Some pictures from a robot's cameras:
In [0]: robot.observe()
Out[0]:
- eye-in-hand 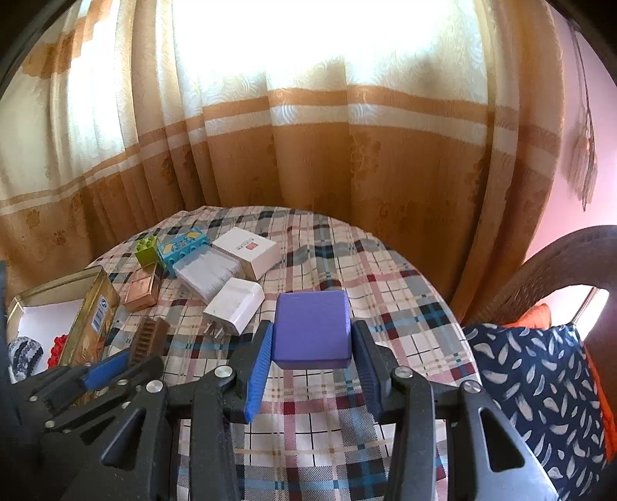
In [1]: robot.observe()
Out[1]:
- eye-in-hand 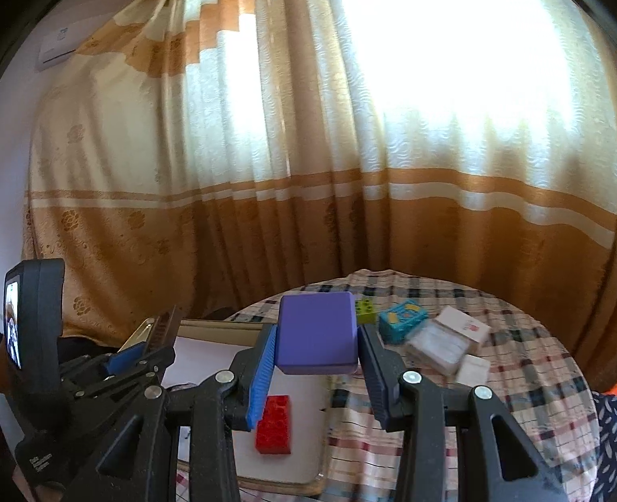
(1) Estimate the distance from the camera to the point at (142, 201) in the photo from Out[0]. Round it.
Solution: 0.58 metres
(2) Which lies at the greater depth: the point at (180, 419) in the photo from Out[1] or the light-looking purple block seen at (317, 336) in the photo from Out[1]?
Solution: the light-looking purple block seen at (317, 336) in the photo from Out[1]
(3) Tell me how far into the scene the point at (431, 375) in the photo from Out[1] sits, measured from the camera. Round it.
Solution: 0.24 metres
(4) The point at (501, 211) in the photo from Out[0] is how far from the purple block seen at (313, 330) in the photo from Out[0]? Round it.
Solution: 0.33 metres
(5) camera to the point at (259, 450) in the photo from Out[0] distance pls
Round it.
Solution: 0.11 metres
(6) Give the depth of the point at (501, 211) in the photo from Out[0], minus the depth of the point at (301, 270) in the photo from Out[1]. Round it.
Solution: -0.54 metres
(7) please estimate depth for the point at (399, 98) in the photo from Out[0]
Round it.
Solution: 0.29 metres
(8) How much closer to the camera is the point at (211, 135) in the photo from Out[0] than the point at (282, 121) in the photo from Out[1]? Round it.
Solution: 0.25 metres
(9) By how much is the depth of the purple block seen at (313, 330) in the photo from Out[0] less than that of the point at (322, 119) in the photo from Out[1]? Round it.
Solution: 0.43 metres
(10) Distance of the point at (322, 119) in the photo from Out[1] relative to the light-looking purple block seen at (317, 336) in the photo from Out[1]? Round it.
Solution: 0.56 metres
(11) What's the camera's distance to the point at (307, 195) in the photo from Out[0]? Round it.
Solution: 0.42 metres
